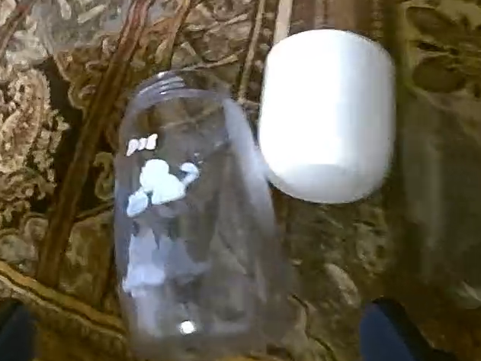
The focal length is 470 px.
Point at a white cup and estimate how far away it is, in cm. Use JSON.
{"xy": [330, 83], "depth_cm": 20.1}
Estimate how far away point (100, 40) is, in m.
0.316
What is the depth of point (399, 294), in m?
0.212
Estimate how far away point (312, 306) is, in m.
0.216
